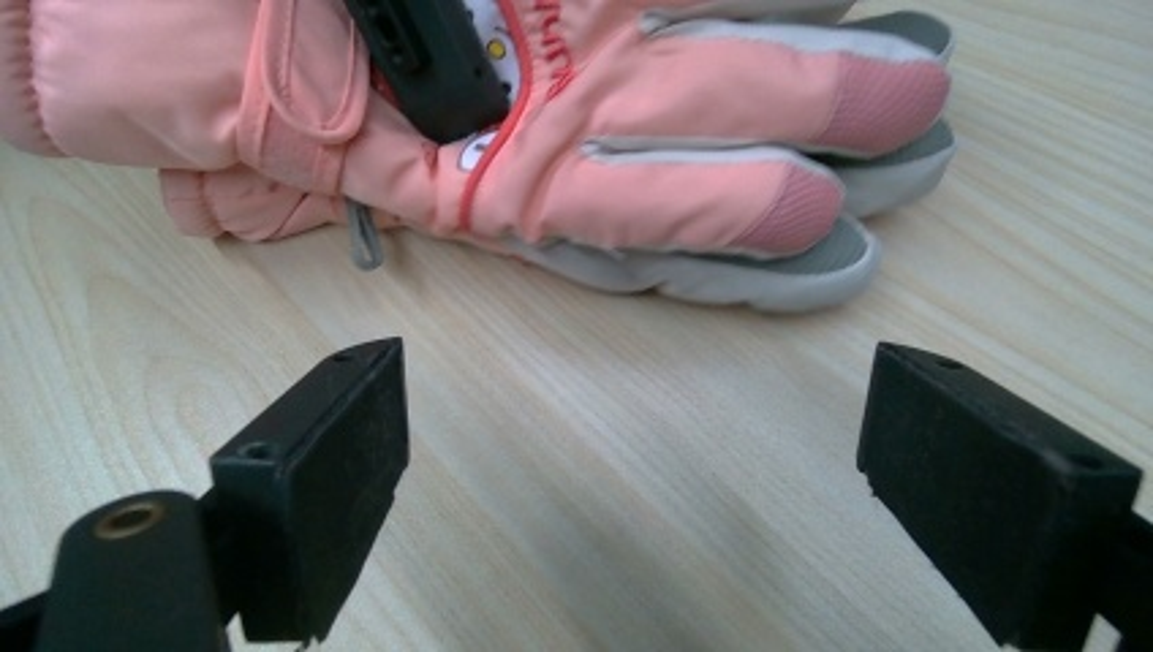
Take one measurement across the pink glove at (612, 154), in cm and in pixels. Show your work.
True size ~ 23.4 cm
Edges: (42, 154), (950, 154)
Size in the image = 950 - 42 = 908 px
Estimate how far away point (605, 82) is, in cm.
13.7
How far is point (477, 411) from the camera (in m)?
0.145
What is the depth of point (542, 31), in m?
0.140
